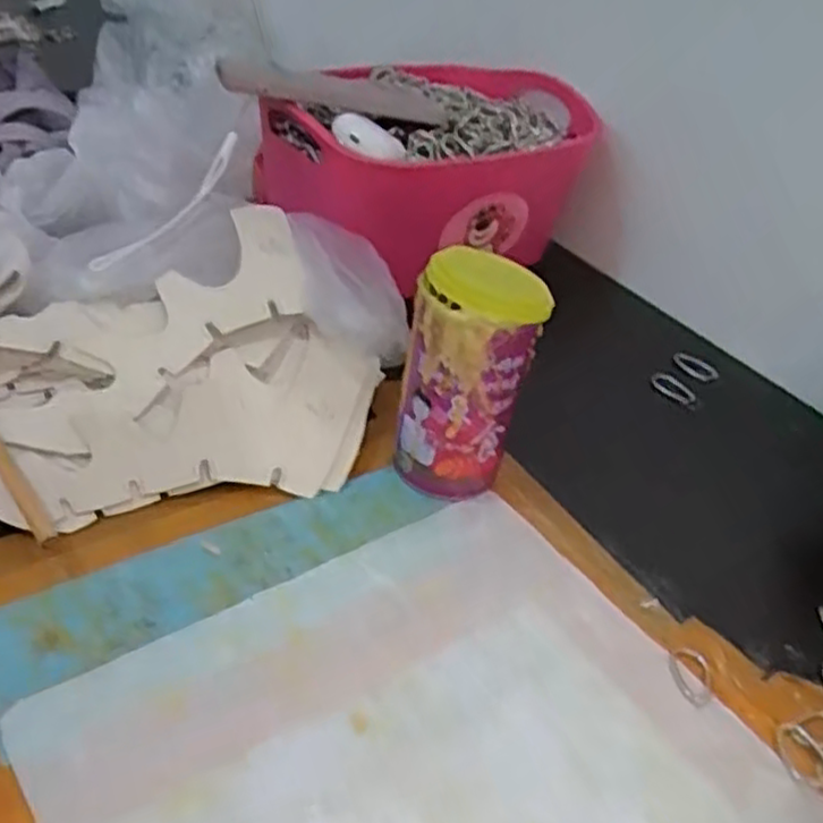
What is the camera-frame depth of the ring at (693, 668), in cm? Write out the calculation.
Edges: (677, 648), (706, 704)
Actual size across the view ≈ 3.0 cm
Size in the image = √((706 − 677)² + (704 − 648)²) = 63 px
Focal length ≈ 810 px
Distance = focal length × actual size / size in the image = 810 × 3.0 / 63 = 38.6 cm
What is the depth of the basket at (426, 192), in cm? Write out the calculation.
Edges: (256, 198), (598, 117)
Actual size across the view ≈ 28.6 cm
Size in the image = √((598 − 256)² + (198 − 117)²) = 351 px
Distance = focal length × actual size / size in the image = 810 × 28.6 / 351 = 66.0 cm
